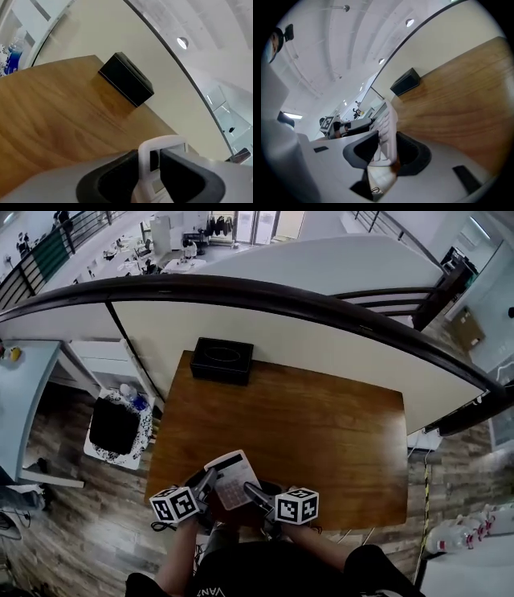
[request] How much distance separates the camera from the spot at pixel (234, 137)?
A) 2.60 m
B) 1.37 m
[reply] A
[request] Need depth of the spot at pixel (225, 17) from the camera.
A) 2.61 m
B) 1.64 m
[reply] B
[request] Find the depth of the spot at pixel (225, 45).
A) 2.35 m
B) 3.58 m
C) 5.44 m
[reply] A
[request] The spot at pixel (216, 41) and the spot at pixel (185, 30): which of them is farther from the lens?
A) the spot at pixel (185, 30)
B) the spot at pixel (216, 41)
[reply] A
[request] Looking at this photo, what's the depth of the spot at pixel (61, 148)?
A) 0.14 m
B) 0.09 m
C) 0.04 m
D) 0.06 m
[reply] A
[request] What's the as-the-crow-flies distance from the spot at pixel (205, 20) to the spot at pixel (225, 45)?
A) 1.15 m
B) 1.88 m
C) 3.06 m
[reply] A
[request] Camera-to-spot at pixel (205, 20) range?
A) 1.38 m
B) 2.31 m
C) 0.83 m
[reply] B
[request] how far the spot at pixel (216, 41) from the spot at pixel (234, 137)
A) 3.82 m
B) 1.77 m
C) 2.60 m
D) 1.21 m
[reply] A
